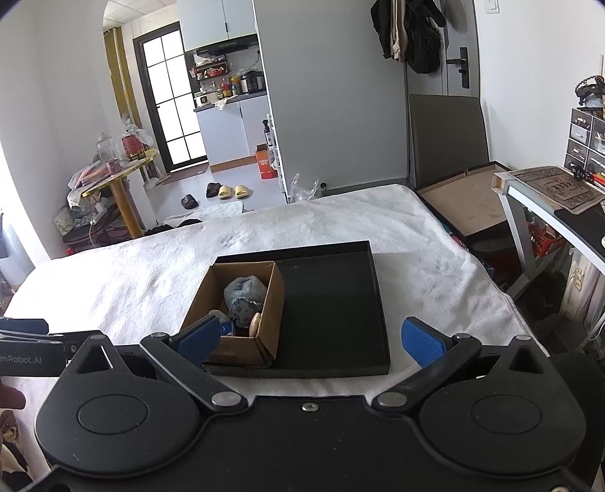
Between the small burger toy at pixel 254,323 and the black tray at pixel 333,299, which is further from where the shot was taken?
A. the small burger toy
B. the black tray
B. the black tray

Please tell me the depth of the open cardboard box at pixel 274,299 as seen from the camera.
A. 88.1 centimeters
B. 50.4 centimeters
C. 154.1 centimeters
D. 269.3 centimeters
B. 50.4 centimeters

Please tell me the depth of the point at 317,103 as seen from the camera.
A. 286.2 centimeters
B. 86.1 centimeters
C. 157.0 centimeters
D. 47.2 centimeters
C. 157.0 centimeters

Is the point at 236,224 less than 40 centimeters out from the lens?
A. No
B. Yes
A. No

i need the depth for the grey plush animal at pixel 244,293
A. 51.8 centimeters
B. 218.5 centimeters
C. 106.4 centimeters
A. 51.8 centimeters

distance camera the point at 263,379
A. 44.6 centimeters
B. 9.9 centimeters
C. 16.3 centimeters
D. 27.0 centimeters
A. 44.6 centimeters

If I'm looking through this camera, how far away is the point at 218,251?
A. 20.5 centimeters
B. 50.8 centimeters
C. 32.3 centimeters
D. 79.8 centimeters
D. 79.8 centimeters

What is the range offset of the point at 166,103 behind the point at 299,199?
A. 173.7 centimeters
B. 91.2 centimeters
C. 47.9 centimeters
B. 91.2 centimeters

